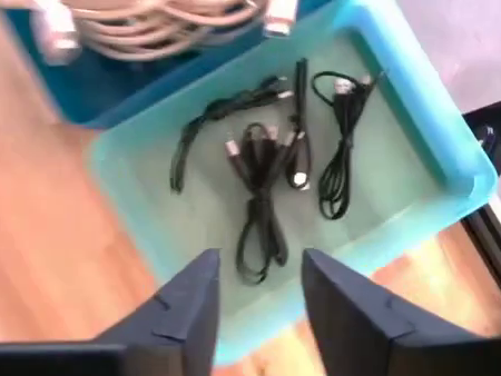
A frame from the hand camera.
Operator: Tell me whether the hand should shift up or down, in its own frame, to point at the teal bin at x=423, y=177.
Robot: Down
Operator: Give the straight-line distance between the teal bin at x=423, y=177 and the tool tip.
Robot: Approx. 279 mm
